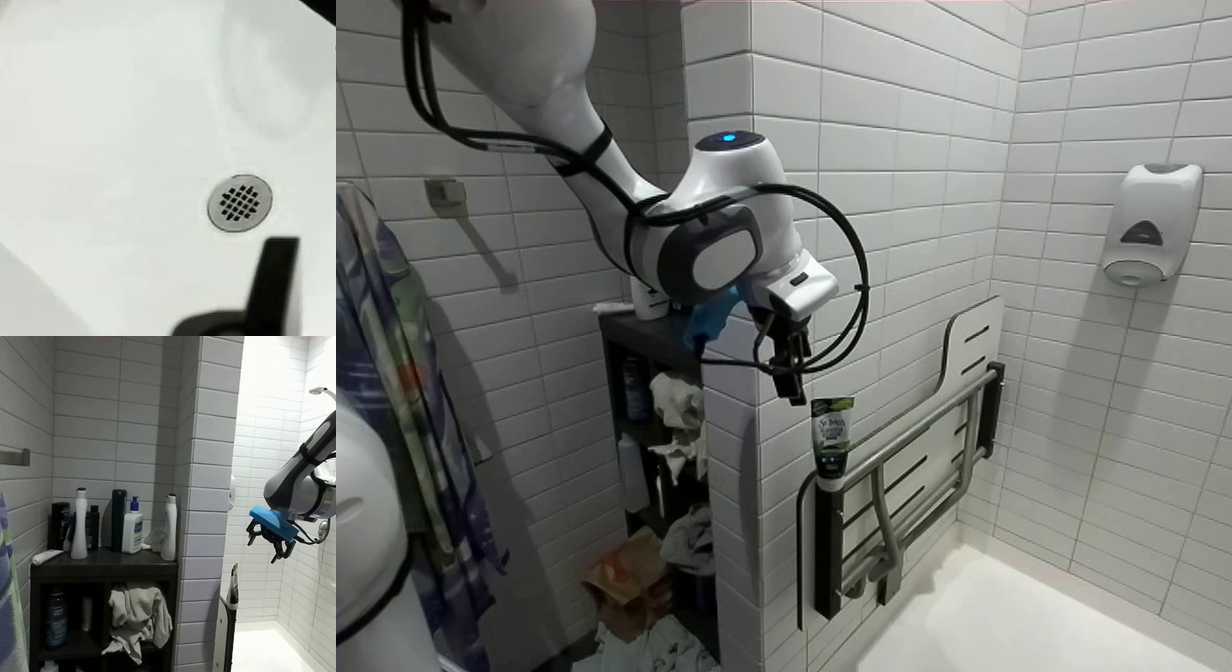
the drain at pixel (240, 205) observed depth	4.5 feet
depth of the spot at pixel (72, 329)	4.6 feet
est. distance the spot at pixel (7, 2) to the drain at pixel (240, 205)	1.7 feet
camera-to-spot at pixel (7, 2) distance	3.7 feet
